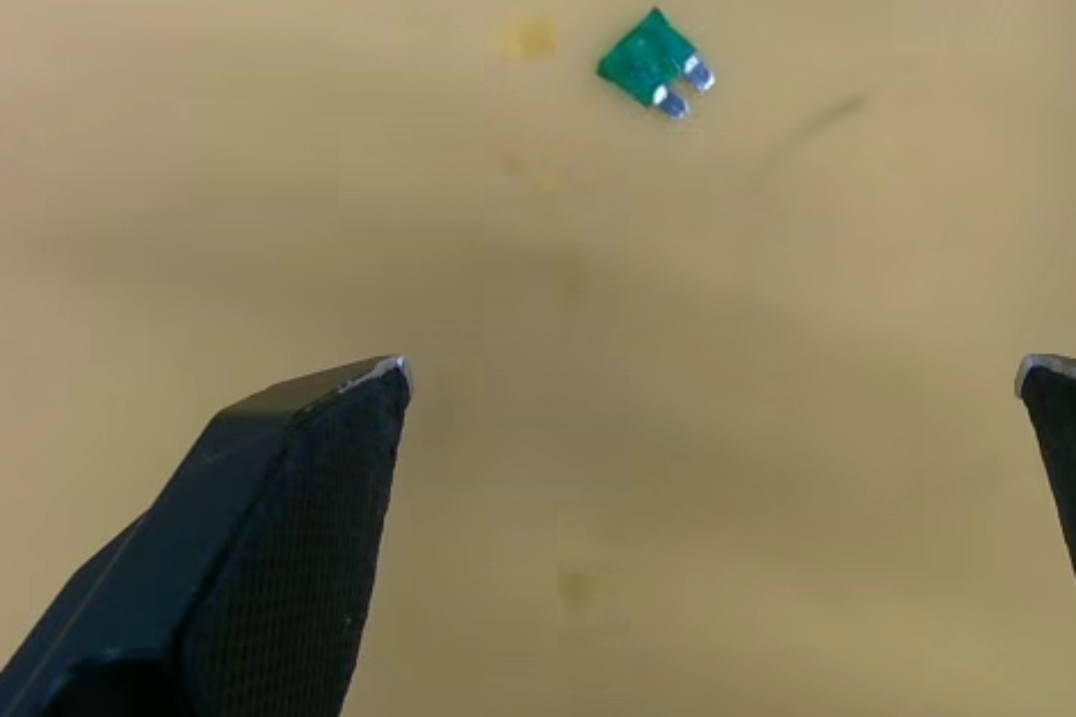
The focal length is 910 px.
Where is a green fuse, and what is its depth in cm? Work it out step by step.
Pixel: (654, 62)
Opposite edges: (623, 37), (686, 100)
Size in pixels = √((686 − 623)² + (100 − 37)²) = 89 px
Physical size ≈ 1.8 cm
Distance from the camera = focal length × physical size ÷ size in pixels = 910 × 1.8 ÷ 89 = 18.4 cm
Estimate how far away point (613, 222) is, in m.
0.17
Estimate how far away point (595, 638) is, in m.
0.12
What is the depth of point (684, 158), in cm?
17.4
